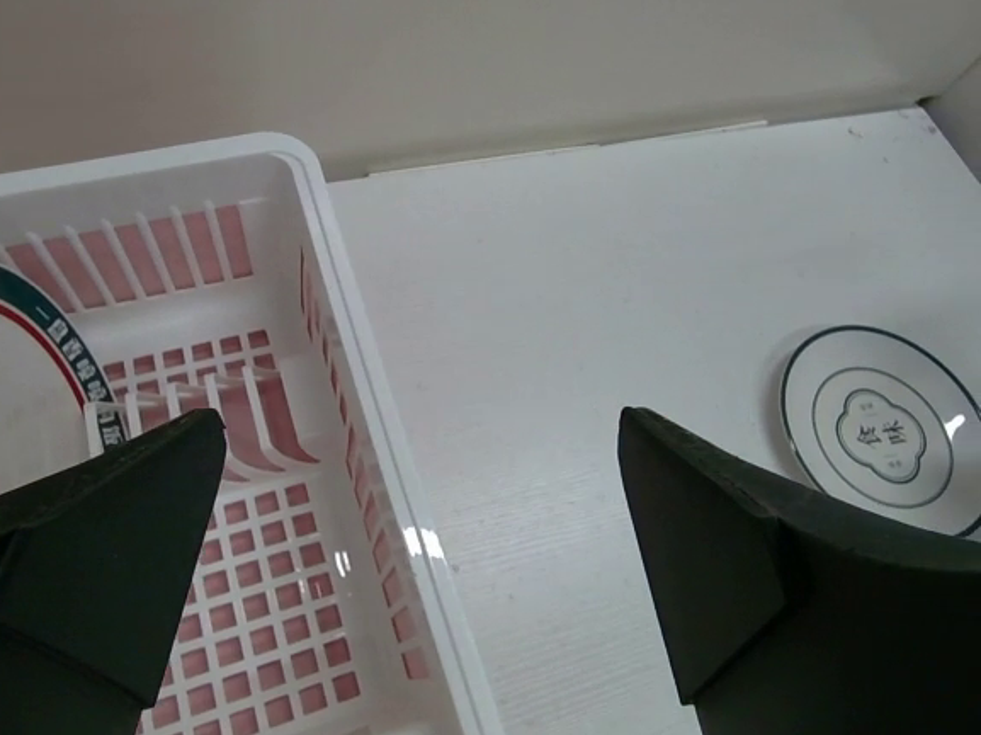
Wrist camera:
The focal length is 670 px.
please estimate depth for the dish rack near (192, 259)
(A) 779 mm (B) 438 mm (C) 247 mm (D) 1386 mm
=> B
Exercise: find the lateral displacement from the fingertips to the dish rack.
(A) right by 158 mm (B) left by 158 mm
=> B
